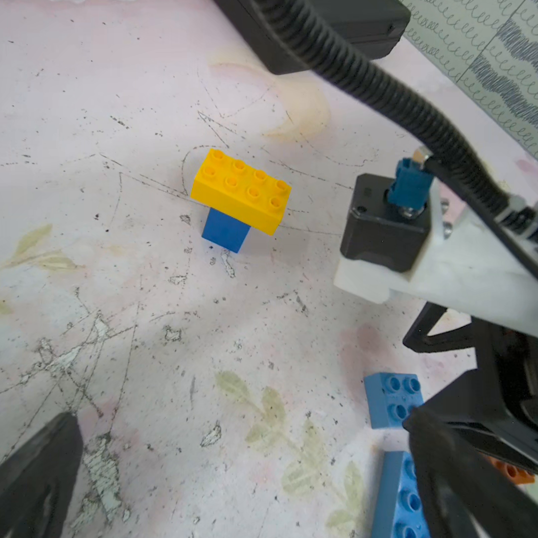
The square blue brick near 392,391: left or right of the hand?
The side of the gripper that the square blue brick near 392,391 is on is the right.
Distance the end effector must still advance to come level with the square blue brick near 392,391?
Counting only the direction the gripper points, the square blue brick near 392,391 is ahead of the jaw tips by 9.6 centimetres.
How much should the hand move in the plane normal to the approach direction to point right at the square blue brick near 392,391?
Aligning the claw with the square blue brick near 392,391 in gripper coordinates takes 9.9 centimetres to the right and 9.9 centimetres down.
